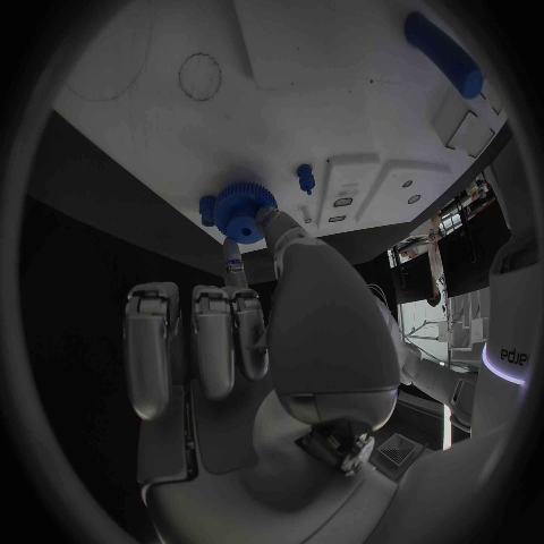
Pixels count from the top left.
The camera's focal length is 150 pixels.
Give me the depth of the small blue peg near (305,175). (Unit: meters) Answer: About 0.120 m
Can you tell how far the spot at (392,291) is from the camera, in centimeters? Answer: About 123.4 cm
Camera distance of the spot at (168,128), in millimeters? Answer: About 68 mm
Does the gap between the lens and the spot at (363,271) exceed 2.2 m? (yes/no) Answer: No
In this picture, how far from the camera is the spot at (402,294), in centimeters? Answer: About 122.2 cm
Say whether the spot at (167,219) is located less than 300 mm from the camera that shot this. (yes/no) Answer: Yes
